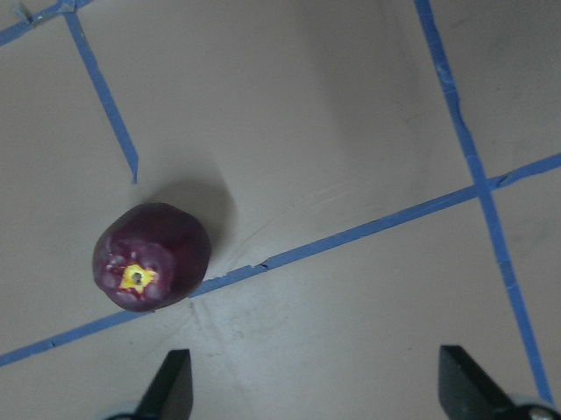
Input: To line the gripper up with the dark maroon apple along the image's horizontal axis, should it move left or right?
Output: left
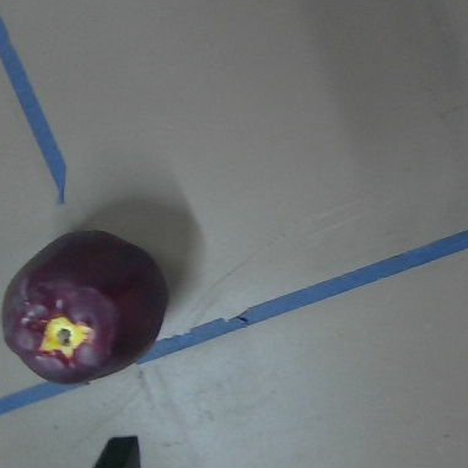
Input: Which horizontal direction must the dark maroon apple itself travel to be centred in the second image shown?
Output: right
